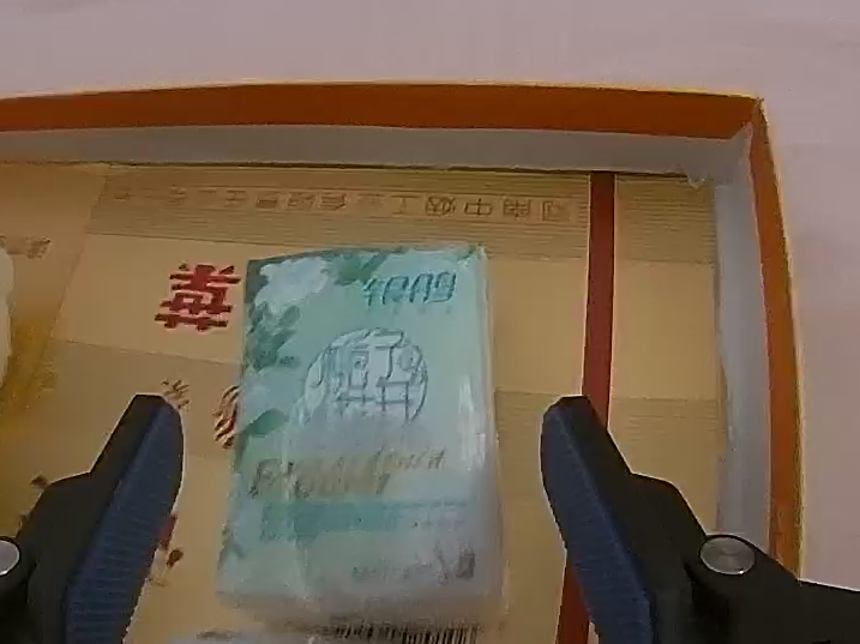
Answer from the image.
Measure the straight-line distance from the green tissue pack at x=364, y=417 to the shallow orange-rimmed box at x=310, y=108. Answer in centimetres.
8.5
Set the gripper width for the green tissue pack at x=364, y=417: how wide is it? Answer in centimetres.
5.0
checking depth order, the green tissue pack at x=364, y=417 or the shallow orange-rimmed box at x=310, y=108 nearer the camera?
green tissue pack
